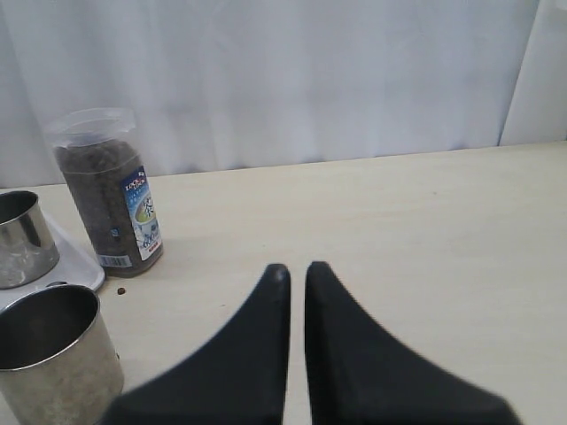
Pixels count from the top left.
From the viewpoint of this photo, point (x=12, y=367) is 31 cm away.
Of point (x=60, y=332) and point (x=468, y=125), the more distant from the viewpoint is point (x=468, y=125).
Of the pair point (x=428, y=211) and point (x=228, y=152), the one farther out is point (x=228, y=152).
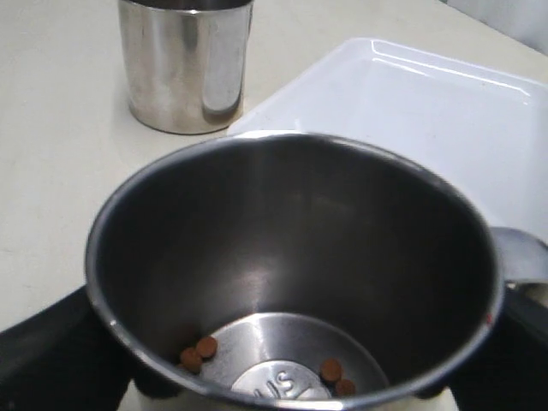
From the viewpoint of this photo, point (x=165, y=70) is 25 cm away.
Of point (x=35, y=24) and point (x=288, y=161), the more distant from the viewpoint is point (x=35, y=24).
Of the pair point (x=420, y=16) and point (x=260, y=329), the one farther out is point (x=420, y=16).
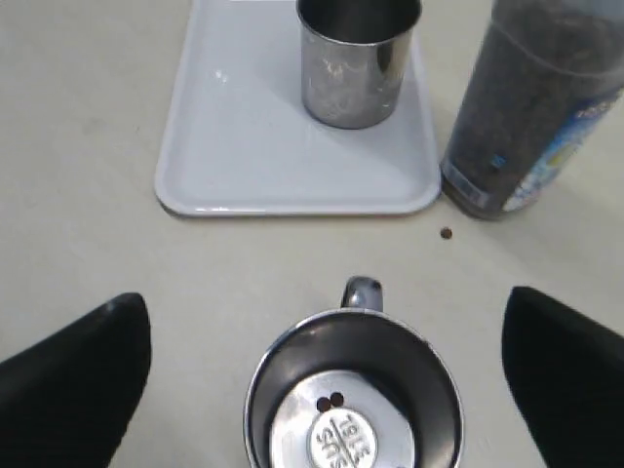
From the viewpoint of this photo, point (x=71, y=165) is 35 cm away.
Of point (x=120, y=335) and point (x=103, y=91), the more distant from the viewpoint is point (x=103, y=91).
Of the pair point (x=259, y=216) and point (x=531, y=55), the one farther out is point (x=259, y=216).
